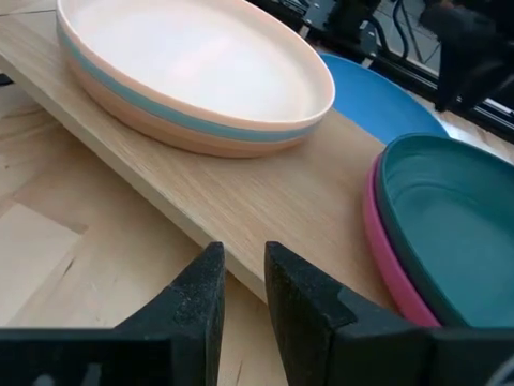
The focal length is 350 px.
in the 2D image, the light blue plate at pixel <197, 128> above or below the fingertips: above
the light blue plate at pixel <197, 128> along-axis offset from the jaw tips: 0.09 metres
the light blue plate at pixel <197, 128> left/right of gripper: left
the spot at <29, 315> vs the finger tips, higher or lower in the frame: lower
